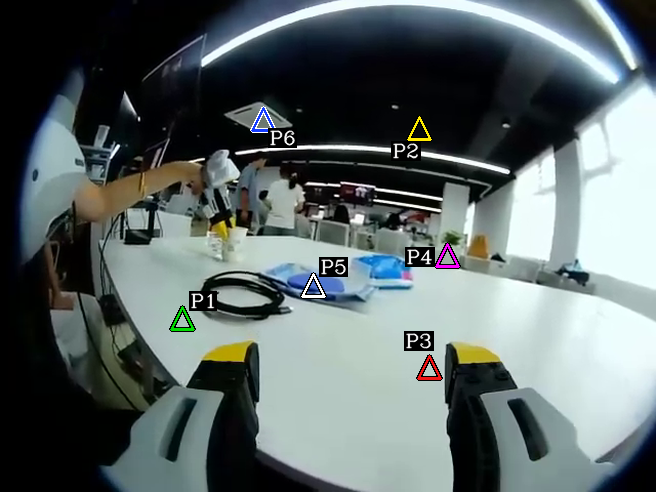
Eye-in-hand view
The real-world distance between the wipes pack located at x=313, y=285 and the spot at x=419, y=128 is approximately 370.3 cm.
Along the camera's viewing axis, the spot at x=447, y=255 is 308.5 cm out.
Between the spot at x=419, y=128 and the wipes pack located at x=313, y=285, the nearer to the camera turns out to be the wipes pack located at x=313, y=285.
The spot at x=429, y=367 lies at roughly 19.6 cm from the camera.
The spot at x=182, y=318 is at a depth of 19.2 cm.
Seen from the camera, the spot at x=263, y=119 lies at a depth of 310.5 cm.
